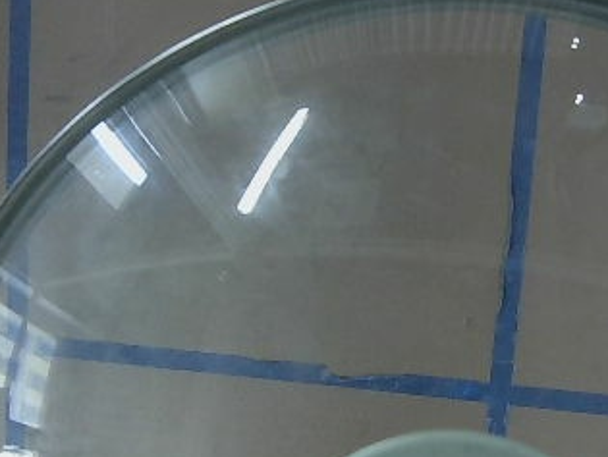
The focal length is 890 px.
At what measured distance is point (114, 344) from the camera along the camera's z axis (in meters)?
0.382

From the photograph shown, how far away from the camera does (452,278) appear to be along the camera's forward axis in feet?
1.325

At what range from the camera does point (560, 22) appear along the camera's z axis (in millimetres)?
194

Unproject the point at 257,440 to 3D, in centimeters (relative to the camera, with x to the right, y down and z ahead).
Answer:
(-2.2, 9.9, 41.7)

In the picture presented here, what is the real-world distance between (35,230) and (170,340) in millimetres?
198

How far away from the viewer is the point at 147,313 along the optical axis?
1.295 ft

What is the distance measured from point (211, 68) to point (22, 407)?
94mm

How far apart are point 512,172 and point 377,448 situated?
0.244m

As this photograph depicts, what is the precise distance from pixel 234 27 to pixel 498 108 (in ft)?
0.642

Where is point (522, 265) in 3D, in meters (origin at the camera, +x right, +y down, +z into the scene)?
(0.099, 0.017, 0.397)

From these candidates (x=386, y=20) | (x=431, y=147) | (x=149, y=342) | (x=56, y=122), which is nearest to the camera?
(x=386, y=20)

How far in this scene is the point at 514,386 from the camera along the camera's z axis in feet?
1.325

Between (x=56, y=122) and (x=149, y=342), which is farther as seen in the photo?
(x=56, y=122)

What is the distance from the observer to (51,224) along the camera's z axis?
0.694 feet

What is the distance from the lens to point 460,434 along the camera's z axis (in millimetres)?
154

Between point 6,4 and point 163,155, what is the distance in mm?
254

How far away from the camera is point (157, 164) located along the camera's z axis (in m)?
0.216

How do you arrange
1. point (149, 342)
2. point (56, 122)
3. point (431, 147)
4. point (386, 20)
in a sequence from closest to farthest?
point (386, 20) < point (431, 147) < point (149, 342) < point (56, 122)

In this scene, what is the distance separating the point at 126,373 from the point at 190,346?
0.030 metres

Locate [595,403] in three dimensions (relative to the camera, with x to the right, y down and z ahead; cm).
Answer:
(13.4, 8.1, 39.8)

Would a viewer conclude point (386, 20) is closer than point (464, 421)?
Yes

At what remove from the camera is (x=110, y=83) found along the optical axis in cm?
42.5
